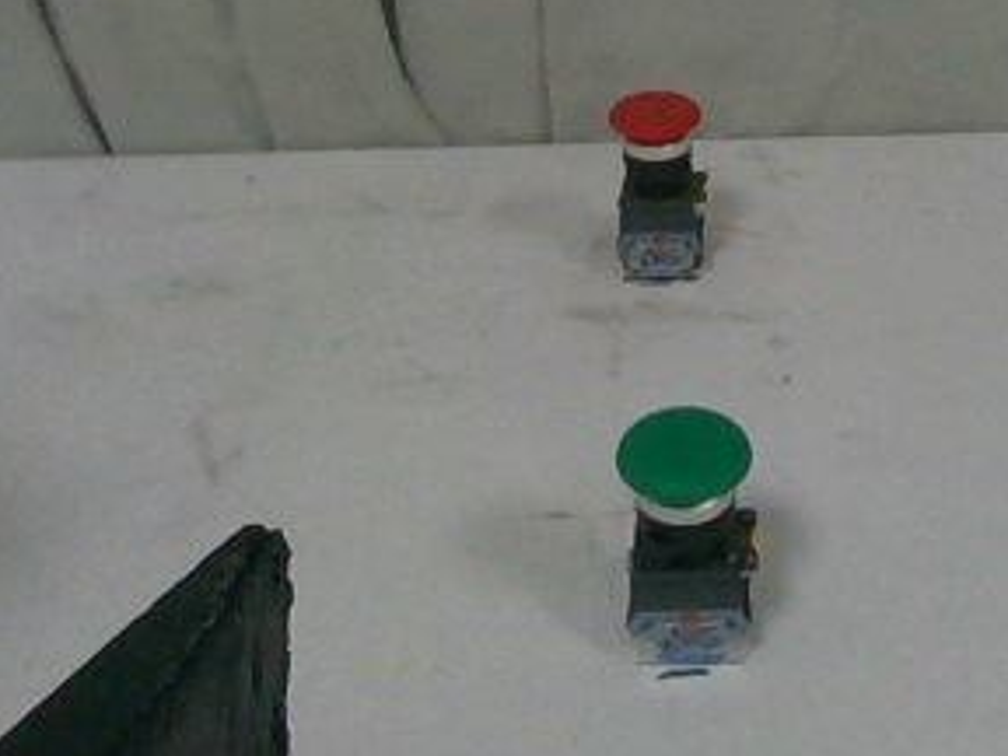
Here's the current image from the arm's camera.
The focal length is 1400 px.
| nearest to cam (the green button near (684, 456)|the red button near (645, 117)) | green button |
| estimated width of the green button near (684, 456) (cm) | 4 |
